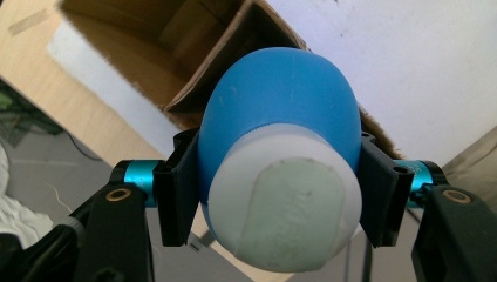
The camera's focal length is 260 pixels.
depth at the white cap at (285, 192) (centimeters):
6.2
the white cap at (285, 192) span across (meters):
0.038
